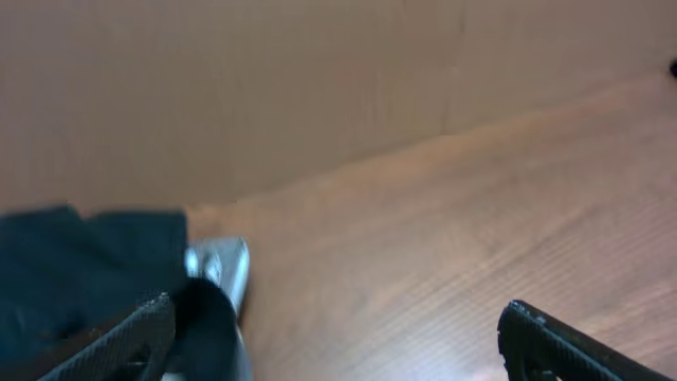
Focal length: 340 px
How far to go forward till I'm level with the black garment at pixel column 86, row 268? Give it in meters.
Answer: About 0.165 m.
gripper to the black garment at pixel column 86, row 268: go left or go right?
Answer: Left.
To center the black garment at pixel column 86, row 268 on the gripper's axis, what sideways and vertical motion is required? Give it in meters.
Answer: 0.221 m to the left; 0.118 m down.
